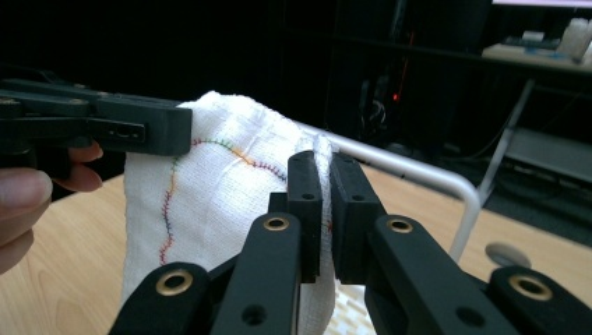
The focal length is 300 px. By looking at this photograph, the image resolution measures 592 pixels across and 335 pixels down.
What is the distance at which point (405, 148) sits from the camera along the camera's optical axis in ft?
6.74

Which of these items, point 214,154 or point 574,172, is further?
point 574,172

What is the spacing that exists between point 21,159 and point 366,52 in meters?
1.20

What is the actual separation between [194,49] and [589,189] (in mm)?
2087

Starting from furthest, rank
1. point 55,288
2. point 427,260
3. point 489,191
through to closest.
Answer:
1. point 489,191
2. point 55,288
3. point 427,260

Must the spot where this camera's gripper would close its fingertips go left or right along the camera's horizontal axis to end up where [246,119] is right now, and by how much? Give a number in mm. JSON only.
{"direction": "left", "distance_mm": 33}

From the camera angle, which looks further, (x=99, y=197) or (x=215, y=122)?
(x=99, y=197)

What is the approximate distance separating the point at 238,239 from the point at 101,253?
333 mm

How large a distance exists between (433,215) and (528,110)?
1509 millimetres

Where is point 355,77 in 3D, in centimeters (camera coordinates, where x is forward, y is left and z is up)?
(153.1, -30.7, 46.0)

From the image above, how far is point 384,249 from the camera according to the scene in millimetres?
65

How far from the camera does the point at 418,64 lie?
184.4 centimetres

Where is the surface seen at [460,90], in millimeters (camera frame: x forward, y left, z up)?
(1406, -772, 366)

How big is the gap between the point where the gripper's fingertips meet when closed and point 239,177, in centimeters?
4.4

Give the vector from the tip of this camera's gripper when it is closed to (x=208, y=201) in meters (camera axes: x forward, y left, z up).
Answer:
(0.030, 0.049, -0.007)

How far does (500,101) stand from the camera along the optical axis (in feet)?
5.57

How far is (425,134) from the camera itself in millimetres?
1726

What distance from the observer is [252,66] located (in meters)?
1.49

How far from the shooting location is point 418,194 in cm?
49.2

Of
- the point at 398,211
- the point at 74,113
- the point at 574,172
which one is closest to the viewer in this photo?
the point at 74,113

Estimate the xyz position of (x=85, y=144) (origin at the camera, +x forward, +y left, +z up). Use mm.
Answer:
(134, 93, 11)

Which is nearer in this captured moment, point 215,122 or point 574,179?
point 215,122

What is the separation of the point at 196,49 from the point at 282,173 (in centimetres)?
128.7

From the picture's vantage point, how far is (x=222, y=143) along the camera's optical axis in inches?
5.82

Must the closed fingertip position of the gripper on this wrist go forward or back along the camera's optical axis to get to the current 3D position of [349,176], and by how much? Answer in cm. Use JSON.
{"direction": "back", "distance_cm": 1.8}

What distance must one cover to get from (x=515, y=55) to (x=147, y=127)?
3.915 feet

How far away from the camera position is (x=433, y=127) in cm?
162.4
